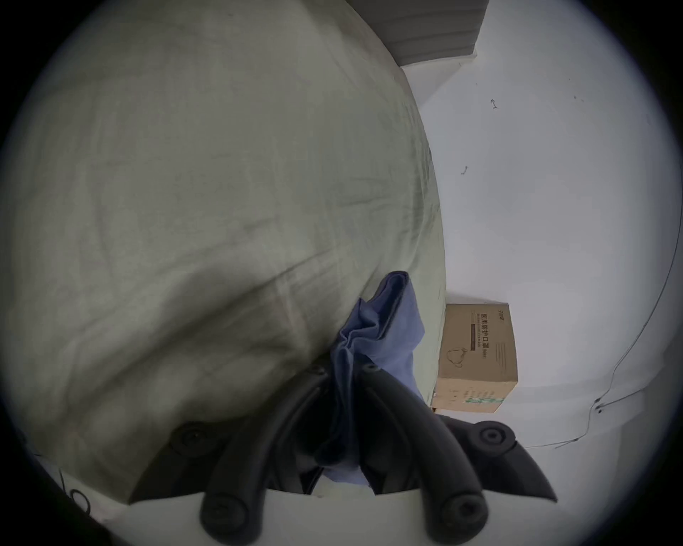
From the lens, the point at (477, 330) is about 109 cm away.
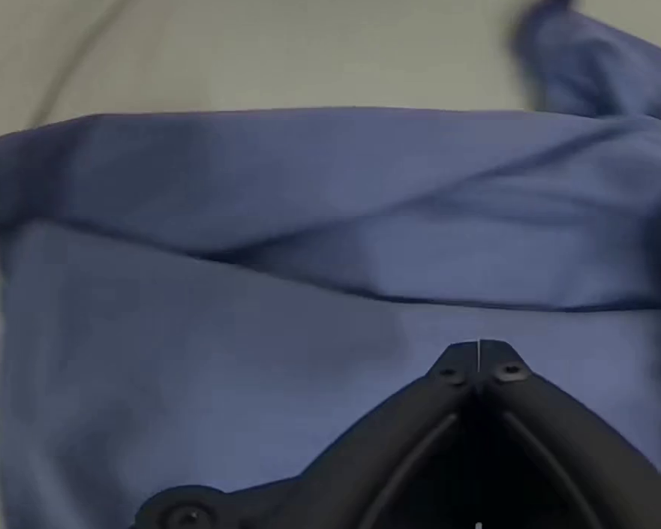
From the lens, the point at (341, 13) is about 23 cm away.
